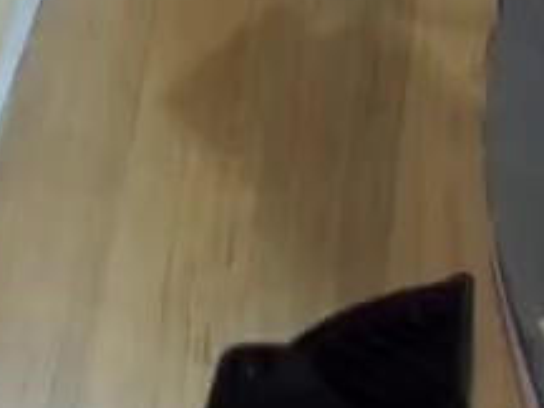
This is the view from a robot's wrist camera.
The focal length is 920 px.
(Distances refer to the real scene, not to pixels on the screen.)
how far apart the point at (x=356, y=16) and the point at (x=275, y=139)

The point at (x=275, y=139) lies at a distance from the point at (x=356, y=16) of about 2.1 inches.

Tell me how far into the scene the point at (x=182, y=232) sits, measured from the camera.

Along the camera's viewing axis, the point at (x=182, y=232) is 12.5 inches out.

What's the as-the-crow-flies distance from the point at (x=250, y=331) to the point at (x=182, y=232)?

Measured point to point, the point at (x=250, y=331) and the point at (x=182, y=232) are 1.7 inches apart.

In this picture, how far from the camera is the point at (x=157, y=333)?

The distance between the lens and the point at (x=157, y=333) is 12.2 inches.

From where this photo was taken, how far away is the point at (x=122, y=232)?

In camera coordinates, the point at (x=122, y=232) has a depth of 12.8 inches.

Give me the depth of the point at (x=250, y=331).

The image puts the point at (x=250, y=331) at a depth of 11.8 inches.

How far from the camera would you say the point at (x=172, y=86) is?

Along the camera's viewing axis, the point at (x=172, y=86) is 13.3 inches out.

